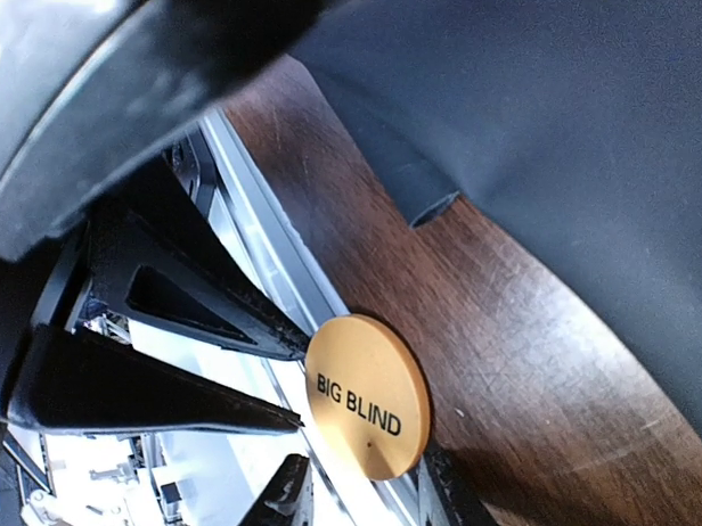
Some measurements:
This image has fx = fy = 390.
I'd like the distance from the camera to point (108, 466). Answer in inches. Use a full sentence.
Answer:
Point (108, 466) has a depth from the camera of 82.9 inches.
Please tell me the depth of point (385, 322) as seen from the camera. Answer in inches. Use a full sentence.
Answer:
The range from the camera to point (385, 322) is 3.9 inches.
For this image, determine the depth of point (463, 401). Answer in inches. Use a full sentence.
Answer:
Point (463, 401) is at a depth of 3.2 inches.
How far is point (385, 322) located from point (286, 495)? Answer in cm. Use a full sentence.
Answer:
The segment joining point (385, 322) and point (286, 495) has a length of 4.9 centimetres.
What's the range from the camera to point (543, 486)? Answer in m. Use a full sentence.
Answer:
From the viewpoint of this photo, point (543, 486) is 0.063 metres away.
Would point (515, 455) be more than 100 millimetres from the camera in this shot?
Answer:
No
